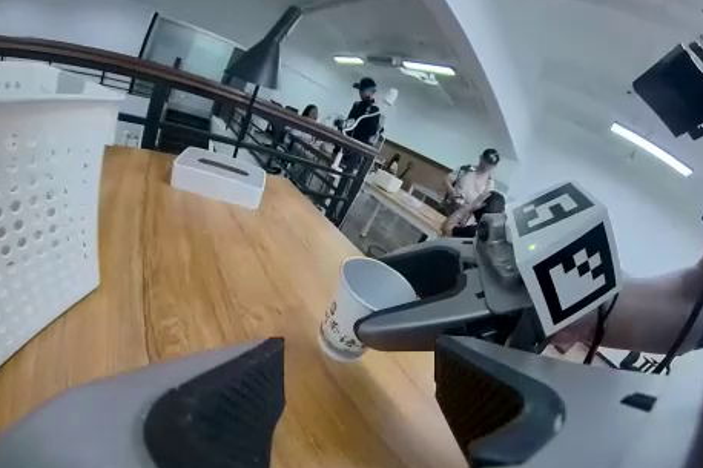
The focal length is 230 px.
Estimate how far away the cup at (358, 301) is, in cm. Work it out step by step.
Physical size ≈ 9.8 cm
Edge pixels: (320, 341), (391, 269)
Size in pixels = sqrt((391 - 320)^2 + (341 - 269)^2) = 101 px
Depth = focal length * physical size / size in pixels = 230 * 9.8 / 101 = 22.3 cm
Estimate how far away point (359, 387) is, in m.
0.255
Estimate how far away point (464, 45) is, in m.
1.520
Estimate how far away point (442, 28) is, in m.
1.437
